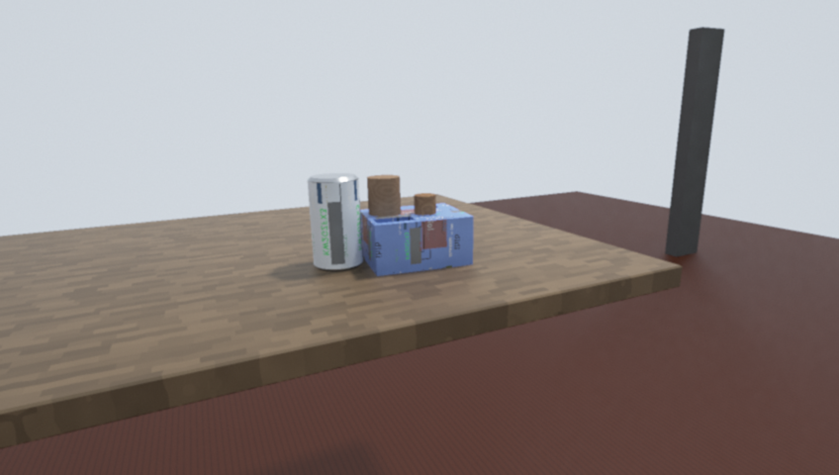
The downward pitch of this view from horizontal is 14°.
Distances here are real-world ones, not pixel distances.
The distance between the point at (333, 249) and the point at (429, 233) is 125 millimeters.
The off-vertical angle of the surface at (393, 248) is 0°.
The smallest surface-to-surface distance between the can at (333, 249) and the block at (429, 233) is 5 millimeters.
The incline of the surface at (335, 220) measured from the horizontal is 90°.
